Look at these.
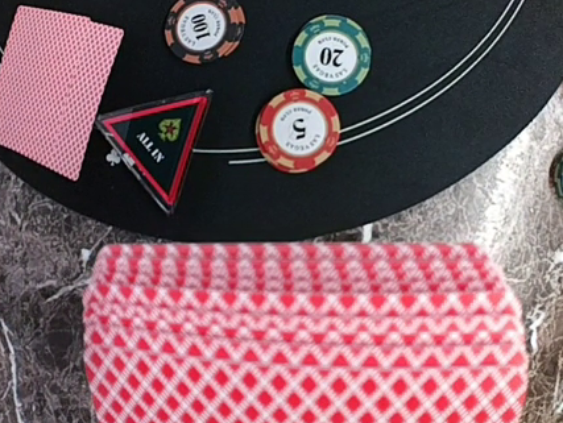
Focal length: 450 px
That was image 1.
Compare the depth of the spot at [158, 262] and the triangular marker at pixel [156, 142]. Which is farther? The triangular marker at pixel [156, 142].
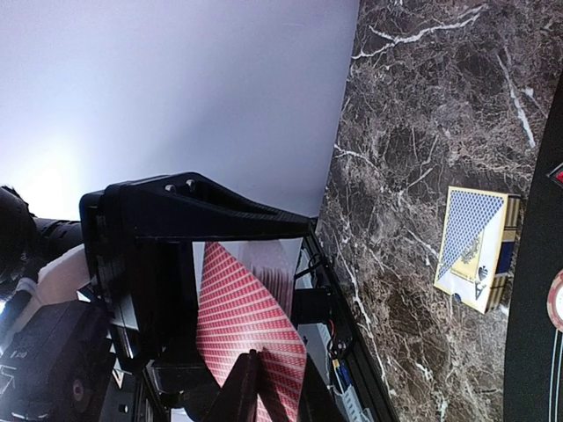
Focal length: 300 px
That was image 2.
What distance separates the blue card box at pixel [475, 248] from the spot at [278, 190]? 44.0 cm.
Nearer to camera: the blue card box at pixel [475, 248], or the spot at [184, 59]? The blue card box at pixel [475, 248].
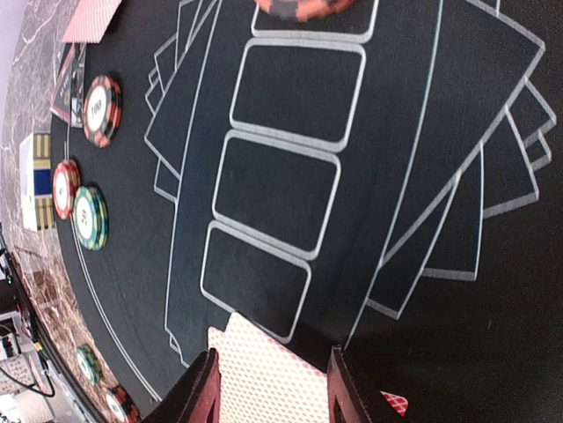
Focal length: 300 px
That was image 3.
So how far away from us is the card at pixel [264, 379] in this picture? 11.1 cm.
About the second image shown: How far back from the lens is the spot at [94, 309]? 9.2 cm.
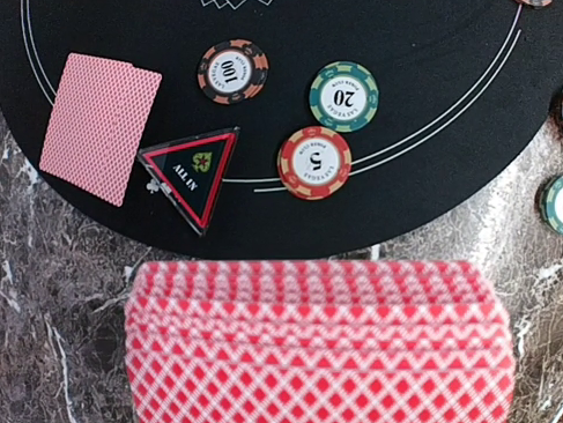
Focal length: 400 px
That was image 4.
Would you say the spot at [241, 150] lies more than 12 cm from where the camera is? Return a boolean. True
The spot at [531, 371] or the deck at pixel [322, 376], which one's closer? The deck at pixel [322, 376].
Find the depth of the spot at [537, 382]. 22.9 cm.
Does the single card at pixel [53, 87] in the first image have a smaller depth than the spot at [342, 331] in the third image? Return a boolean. False
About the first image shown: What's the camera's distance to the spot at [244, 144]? 23.4 cm.
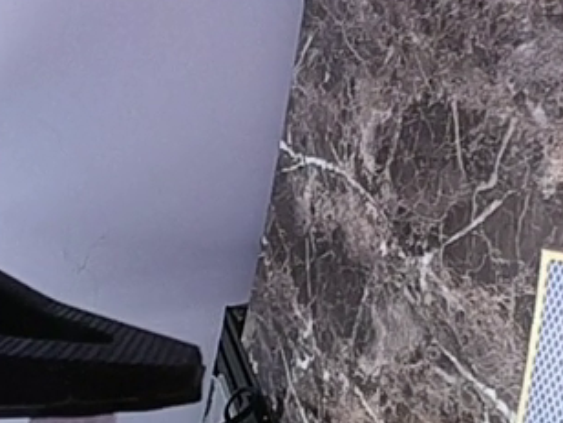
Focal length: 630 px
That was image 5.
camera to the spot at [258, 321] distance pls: 53.0 cm.
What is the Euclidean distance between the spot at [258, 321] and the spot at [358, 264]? 18.3 cm.
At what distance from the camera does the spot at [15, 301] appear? 11.3 cm.
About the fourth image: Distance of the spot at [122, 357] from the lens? 26.7 cm.
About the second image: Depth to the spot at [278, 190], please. 60.4 cm.
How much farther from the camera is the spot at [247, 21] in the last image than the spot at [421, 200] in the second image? 20.7 cm.
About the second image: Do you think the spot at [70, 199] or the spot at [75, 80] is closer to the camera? The spot at [75, 80].
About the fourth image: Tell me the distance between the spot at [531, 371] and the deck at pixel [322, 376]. 26.3 cm.
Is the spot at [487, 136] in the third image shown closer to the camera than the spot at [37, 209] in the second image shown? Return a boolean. True
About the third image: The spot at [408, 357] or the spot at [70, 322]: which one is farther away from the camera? The spot at [70, 322].
